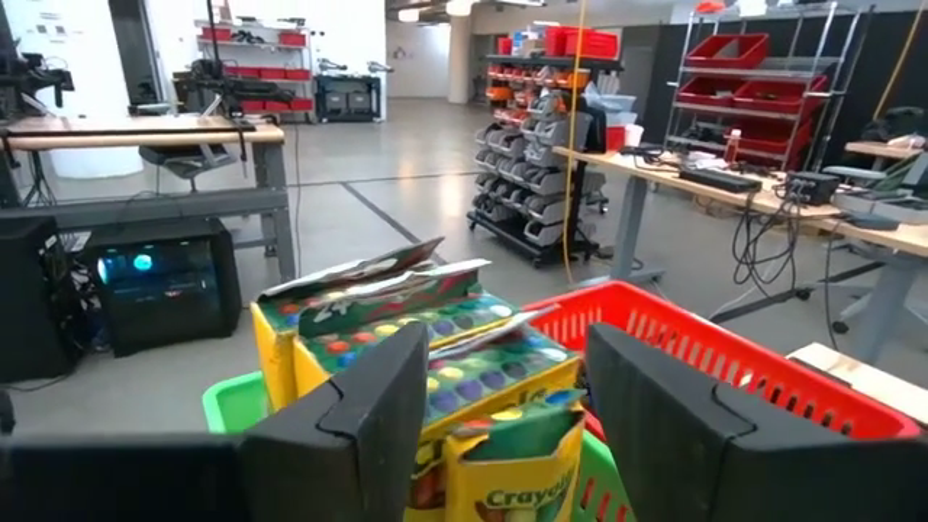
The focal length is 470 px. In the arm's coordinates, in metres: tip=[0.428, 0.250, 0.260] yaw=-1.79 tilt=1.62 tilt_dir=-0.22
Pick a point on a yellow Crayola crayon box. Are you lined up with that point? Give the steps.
Yellow Crayola crayon box: pixel (514, 448)
Going straight down, the gripper lands at: (503, 412)
Gap right in the image ≈ 0.002 m
Gap up in the image ≈ -0.009 m
Image right, in the arm's axes = (cos(yaw), sin(yaw)) = (cos(-1.79), sin(-1.79)) = (-0.217, -0.976)
Image up, in the arm's axes = (-sin(yaw), cos(yaw)) = (0.976, -0.217)
Move = gap right × image right + gap up × image up = 0.002 × (-0.217, -0.976) + (-0.009) × (0.976, -0.217) = (-0.009, 0.000) m
Goal = tip + move = (0.428, 0.250) + (-0.009, 0.000) = (0.419, 0.250) m
Length of the move = √((-0.009)² + 0.000²) = 0.009 m
Lined up (within 0.02 m)? 0.009 < 0.02, so yes
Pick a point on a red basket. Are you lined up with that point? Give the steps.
Red basket: pixel (614, 303)
Going straight down, the gripper lands at: (503, 412)
Gap right in the image ≈ 0.083 m
Gap up in the image ≈ 0.169 m
Image right, in the arm's axes = (cos(yaw), sin(yaw)) = (cos(-1.79), sin(-1.79)) = (-0.217, -0.976)
Image up, in the arm's axes = (-sin(yaw), cos(yaw)) = (0.976, -0.217)
Move = gap right × image right + gap up × image up = 0.083 × (-0.217, -0.976) + 0.169 × (0.976, -0.217) = (0.147, -0.118) m
Goal = tip + move = (0.428, 0.250) + (0.147, -0.118) = (0.575, 0.132) m
Length of the move = √(0.147² + (-0.118)²) = 0.189 m
Lined up (within 0.02 m)? 0.189 ≥ 0.02, so no
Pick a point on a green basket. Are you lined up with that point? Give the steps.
Green basket: pixel (237, 396)
Going straight down, the gripper lands at: (503, 412)
Gap right in the image ≈ -0.095 m
Gap up in the image ≈ 0.059 m
Image right, in the arm's axes = (cos(yaw), sin(yaw)) = (cos(-1.79), sin(-1.79)) = (-0.217, -0.976)
Image up, in the arm's axes = (-sin(yaw), cos(yaw)) = (0.976, -0.217)
Move = gap right × image right + gap up × image up = -0.095 × (-0.217, -0.976) + 0.059 × (0.976, -0.217) = (0.078, 0.080) m
Goal = tip + move = (0.428, 0.250) + (0.078, 0.080) = (0.506, 0.330) m
Length of the move = √(0.078² + 0.080²) = 0.112 m
Lined up (within 0.02 m)? 0.112 ≥ 0.02, so no
